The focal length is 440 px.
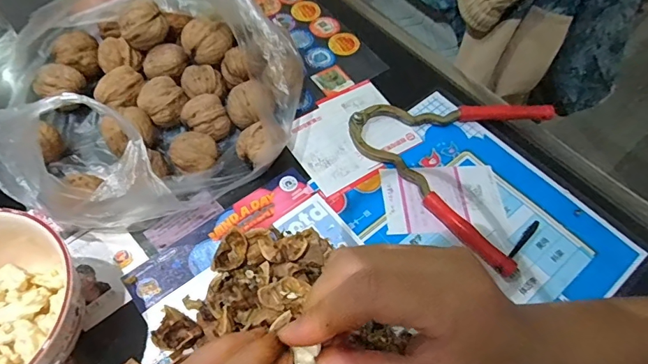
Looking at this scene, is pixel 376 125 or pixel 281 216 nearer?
pixel 281 216

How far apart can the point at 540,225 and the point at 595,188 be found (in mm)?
73

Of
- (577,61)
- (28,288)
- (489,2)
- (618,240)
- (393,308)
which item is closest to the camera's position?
(393,308)

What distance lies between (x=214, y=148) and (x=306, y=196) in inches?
3.18

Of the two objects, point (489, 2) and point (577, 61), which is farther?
point (577, 61)

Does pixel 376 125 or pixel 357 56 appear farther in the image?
pixel 357 56

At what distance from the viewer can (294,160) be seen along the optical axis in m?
0.36

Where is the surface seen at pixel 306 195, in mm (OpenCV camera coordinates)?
(-14, 11, 346)

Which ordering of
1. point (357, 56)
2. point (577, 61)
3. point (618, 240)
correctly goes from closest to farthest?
point (618, 240) < point (357, 56) < point (577, 61)

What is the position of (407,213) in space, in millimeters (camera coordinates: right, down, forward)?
(65, 25, 343)

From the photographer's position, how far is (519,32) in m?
0.60

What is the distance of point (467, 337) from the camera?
150 millimetres

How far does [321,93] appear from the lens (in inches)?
15.94

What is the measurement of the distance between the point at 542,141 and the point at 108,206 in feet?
1.19

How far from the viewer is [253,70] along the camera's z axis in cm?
36.1

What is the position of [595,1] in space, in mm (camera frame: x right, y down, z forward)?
(352, -234, 587)

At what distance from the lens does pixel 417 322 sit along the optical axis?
0.15 m

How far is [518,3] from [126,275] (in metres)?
0.55

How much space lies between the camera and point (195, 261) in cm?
31.1

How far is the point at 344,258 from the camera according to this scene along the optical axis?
0.17m

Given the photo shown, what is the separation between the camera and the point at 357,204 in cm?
34.5

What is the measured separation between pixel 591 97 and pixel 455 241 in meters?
0.54

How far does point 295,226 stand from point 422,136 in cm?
14.1
